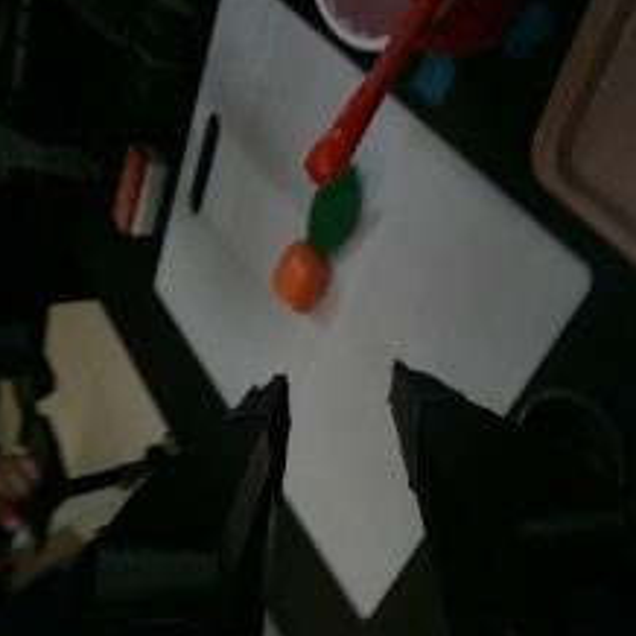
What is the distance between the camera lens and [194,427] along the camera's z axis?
0.519 metres

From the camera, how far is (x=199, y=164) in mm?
461

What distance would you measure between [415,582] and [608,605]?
30.9cm

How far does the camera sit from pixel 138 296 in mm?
563

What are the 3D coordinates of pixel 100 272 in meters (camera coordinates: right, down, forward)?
(-0.294, -0.045, 0.619)

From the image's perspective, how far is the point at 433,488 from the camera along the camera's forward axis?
0.390ft

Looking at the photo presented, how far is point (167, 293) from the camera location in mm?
522

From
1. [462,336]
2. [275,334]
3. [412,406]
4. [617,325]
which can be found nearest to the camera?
[412,406]

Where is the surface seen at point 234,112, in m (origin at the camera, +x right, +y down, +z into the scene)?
(-0.075, -0.139, 0.421)

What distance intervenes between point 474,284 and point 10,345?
84.4cm

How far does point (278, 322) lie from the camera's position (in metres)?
0.415

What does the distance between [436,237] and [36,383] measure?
824 mm

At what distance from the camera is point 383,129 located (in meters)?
0.328

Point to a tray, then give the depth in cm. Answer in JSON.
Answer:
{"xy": [628, 97], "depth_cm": 23.9}

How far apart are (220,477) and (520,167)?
9.81 inches

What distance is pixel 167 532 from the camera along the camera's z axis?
0.072 m

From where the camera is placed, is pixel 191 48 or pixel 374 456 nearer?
pixel 374 456

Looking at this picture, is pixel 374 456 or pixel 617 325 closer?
pixel 617 325
